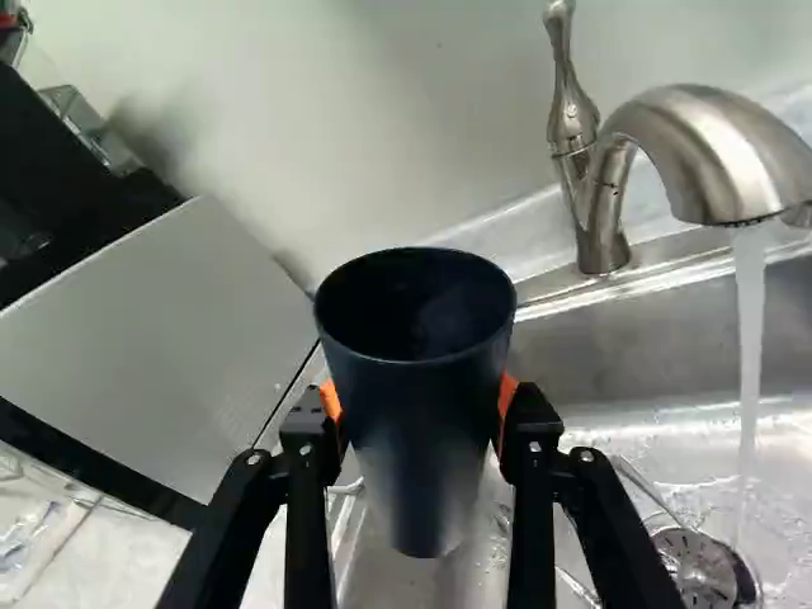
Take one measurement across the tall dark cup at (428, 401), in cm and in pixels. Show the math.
Actual span ≈ 6.3 cm
Endpoints: (336, 386), (494, 413)
Span in the image = √((494 - 336)² + (413 - 386)²) = 160 px
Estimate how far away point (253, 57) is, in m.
0.39
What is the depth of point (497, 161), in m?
0.41
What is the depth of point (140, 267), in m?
0.35
